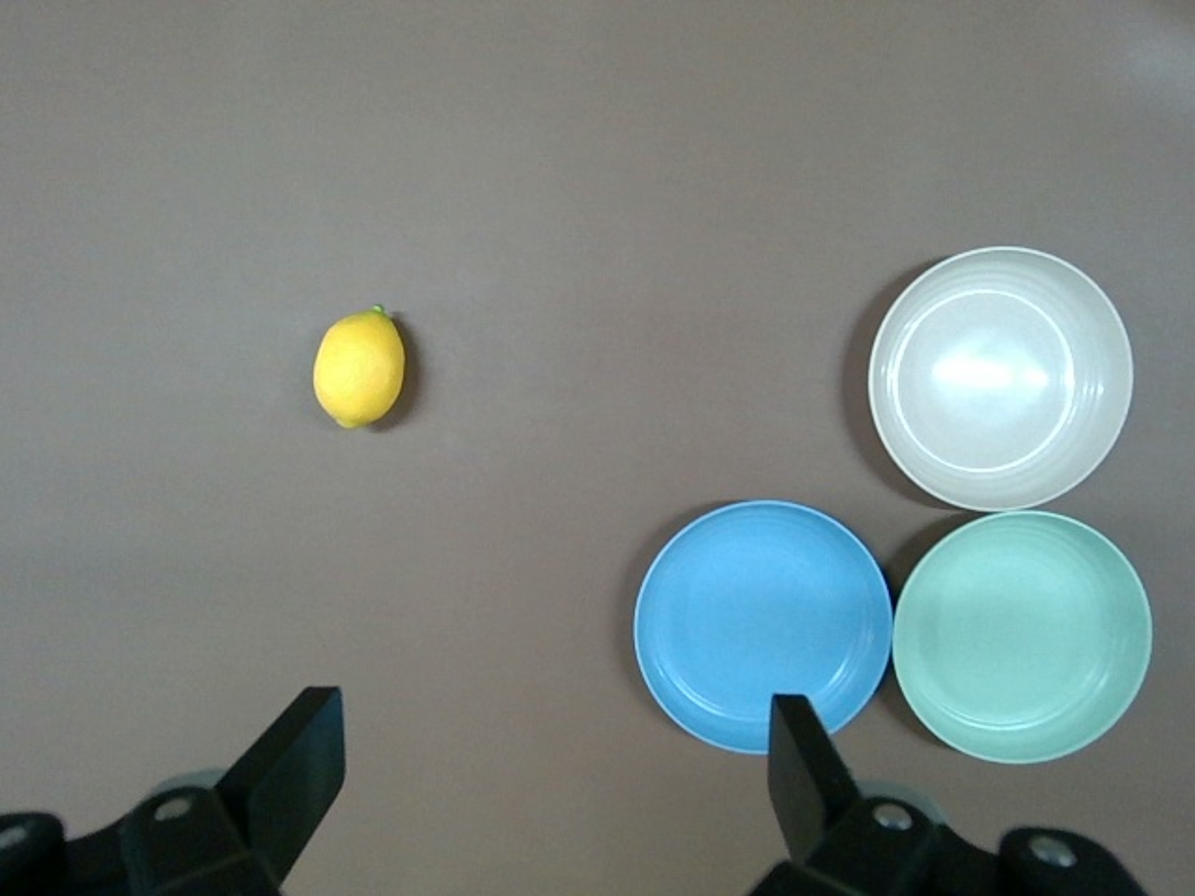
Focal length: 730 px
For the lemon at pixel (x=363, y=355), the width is 0.07 m.
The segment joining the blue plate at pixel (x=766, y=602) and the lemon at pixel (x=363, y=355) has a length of 0.36 m.
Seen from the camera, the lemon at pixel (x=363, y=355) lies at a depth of 0.51 m.
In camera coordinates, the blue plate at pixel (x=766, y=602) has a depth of 0.57 m.
